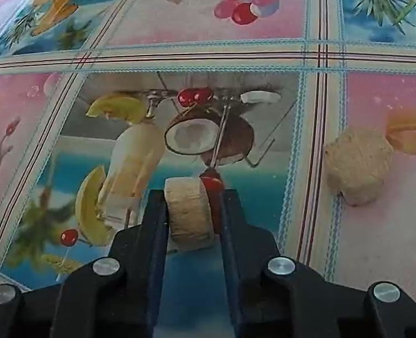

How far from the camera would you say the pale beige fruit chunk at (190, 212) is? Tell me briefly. 4.7 in, roughly.
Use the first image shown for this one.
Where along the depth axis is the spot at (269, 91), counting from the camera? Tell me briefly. Somewhere near 6.1 in.
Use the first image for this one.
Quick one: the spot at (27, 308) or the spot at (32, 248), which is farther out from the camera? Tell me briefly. The spot at (32, 248).
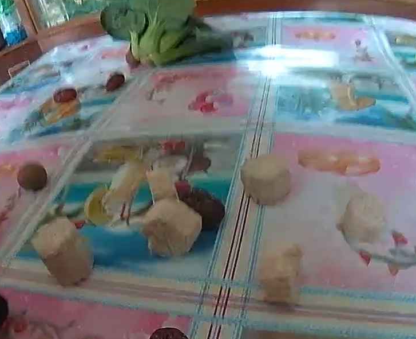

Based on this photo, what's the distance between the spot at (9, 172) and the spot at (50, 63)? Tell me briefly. Approximately 14.2 in.
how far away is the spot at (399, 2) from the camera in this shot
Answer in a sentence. It's roughly 39.0 in from the lens.
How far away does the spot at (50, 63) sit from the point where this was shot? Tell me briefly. Estimated at 22.4 in.
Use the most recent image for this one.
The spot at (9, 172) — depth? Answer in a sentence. Its depth is about 11.0 in.
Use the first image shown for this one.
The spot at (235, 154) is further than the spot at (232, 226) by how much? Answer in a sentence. My estimate is 1.7 in.
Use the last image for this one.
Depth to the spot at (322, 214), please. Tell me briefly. 7.1 in or so.
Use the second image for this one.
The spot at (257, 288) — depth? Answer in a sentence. I'd say 5.8 in.
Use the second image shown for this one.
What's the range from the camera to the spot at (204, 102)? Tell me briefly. Close to 12.2 in.
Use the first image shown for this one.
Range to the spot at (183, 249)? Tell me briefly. 5.0 in.
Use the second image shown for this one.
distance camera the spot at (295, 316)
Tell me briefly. Depth: 5.3 in.
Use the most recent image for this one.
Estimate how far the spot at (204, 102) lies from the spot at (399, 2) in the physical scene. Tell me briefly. Just about 43.0 in.
